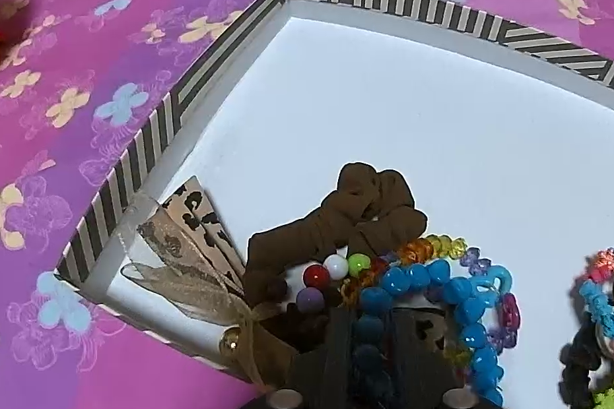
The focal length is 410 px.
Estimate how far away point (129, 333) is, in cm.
15.0
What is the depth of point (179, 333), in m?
0.151
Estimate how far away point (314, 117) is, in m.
0.211
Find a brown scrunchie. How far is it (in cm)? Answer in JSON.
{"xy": [370, 216], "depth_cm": 16.2}
